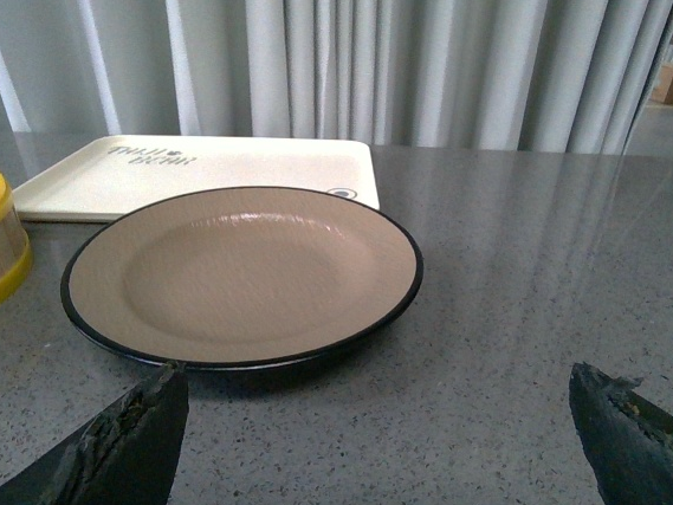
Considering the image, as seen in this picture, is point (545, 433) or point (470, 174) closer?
point (545, 433)

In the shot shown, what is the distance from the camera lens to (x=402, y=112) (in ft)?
2.36

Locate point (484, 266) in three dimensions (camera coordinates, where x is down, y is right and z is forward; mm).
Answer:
(12, 124, 397)

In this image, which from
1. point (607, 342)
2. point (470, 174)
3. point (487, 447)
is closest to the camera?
point (487, 447)

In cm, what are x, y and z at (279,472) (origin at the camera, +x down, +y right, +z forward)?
(10.3, -2.7, 21.5)

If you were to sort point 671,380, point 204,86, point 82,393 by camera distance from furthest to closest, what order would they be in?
point 204,86
point 671,380
point 82,393

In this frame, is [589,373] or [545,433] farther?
[545,433]

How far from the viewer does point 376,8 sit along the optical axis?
0.62 m

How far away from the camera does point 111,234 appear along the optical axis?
32.1 centimetres

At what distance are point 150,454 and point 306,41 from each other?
64.7 cm

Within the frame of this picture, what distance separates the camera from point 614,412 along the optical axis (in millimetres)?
84

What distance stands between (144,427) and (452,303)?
29.4 cm

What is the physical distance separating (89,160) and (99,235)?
1.175ft

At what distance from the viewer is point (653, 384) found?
0.904 ft

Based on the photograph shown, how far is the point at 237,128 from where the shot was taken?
0.75m

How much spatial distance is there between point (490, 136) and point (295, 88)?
0.30 metres

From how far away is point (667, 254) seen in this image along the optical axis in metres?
0.42

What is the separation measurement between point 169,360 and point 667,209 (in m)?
0.55

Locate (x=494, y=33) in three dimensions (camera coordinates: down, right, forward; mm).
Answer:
(-304, 220, 666)

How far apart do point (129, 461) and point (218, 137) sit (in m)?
0.64

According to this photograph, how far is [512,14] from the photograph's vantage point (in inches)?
25.17

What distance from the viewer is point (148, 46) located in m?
0.69

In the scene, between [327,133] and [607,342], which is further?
[327,133]
